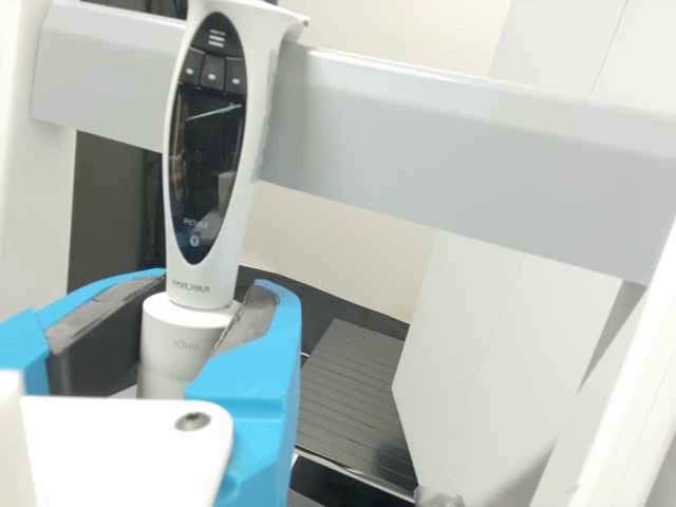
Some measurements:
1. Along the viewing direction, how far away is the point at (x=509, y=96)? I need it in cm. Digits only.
14.7
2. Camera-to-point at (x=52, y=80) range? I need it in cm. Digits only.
20.1
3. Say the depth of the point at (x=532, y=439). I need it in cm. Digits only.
26.2
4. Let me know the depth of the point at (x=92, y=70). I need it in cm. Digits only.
19.3
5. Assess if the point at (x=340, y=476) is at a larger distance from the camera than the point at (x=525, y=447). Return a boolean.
True
